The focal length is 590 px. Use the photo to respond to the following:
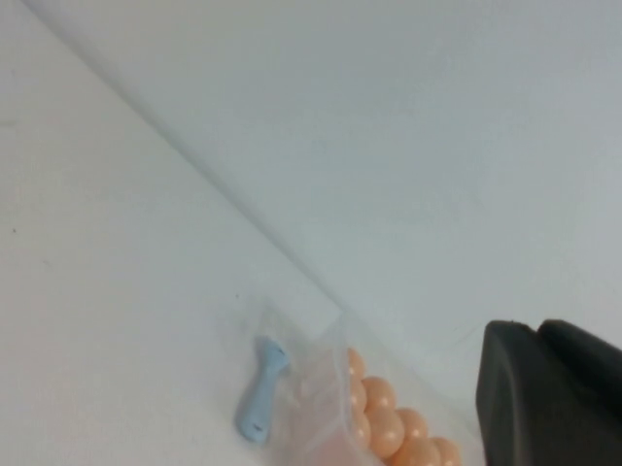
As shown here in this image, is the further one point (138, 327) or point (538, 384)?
point (138, 327)

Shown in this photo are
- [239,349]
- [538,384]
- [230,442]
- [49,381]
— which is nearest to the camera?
[538,384]

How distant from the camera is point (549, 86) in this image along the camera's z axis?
2.674ft

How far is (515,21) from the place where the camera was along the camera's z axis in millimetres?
785

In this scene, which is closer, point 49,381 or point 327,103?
point 49,381

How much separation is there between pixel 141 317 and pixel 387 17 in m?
0.540

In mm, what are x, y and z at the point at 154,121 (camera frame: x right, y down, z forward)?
(-228, -168, 852)

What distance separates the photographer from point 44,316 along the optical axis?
1.215 ft

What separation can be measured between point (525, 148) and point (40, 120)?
2.061 ft

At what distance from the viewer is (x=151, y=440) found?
35.6cm

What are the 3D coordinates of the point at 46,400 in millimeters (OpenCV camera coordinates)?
(-143, 87, 319)

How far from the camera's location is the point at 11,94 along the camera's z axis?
58.2cm

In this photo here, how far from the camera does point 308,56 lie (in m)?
0.813

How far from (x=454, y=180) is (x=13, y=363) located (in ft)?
2.231

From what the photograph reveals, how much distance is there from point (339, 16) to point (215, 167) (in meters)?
0.274

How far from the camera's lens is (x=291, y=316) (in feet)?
2.279

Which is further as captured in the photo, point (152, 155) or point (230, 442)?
point (152, 155)

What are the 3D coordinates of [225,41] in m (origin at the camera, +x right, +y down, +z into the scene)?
(-0.119, -0.270, 0.811)

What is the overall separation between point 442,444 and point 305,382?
145mm

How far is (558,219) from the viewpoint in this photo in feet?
2.917

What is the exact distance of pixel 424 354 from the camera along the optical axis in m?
0.973

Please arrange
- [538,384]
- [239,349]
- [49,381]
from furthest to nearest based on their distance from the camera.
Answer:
1. [239,349]
2. [49,381]
3. [538,384]

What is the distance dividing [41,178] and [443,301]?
0.642m
